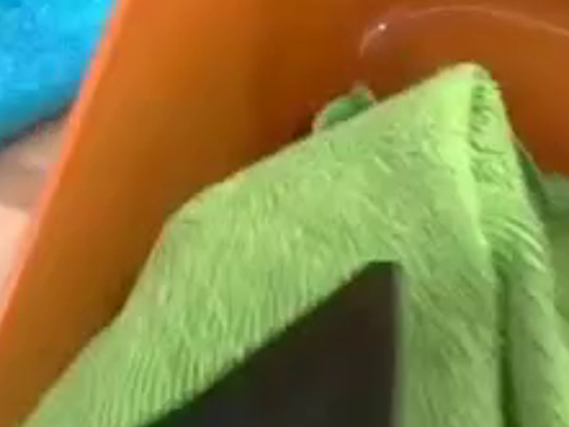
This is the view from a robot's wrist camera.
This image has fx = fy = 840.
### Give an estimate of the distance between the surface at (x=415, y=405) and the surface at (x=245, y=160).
Around 113mm

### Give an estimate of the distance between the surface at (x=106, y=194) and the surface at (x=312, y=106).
Around 101mm

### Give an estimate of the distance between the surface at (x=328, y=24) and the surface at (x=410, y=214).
Around 131mm

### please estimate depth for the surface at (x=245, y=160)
Around 246mm

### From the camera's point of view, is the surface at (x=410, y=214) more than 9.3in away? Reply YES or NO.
NO

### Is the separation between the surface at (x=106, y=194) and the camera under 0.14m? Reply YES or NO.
NO

